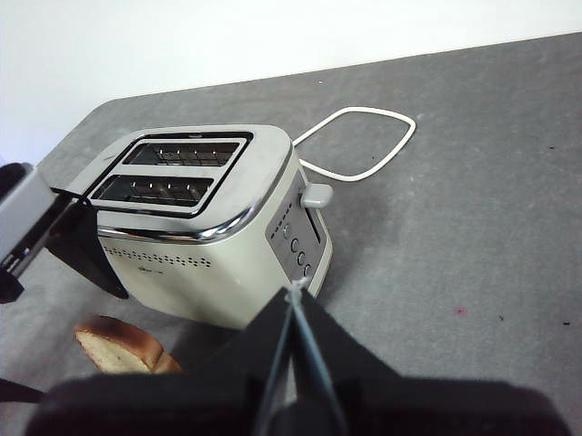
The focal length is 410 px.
What distance separates point (119, 190) from the camera? Use metres. No need to be exact.
=> 0.44 m
Find which of the grey counter at pixel (474, 209) and the toaster at pixel (196, 227) lies farther from the camera.
=> the grey counter
How far off is point (390, 140) from whoever took this picture? Use metres. No need to be exact.
=> 0.62 m
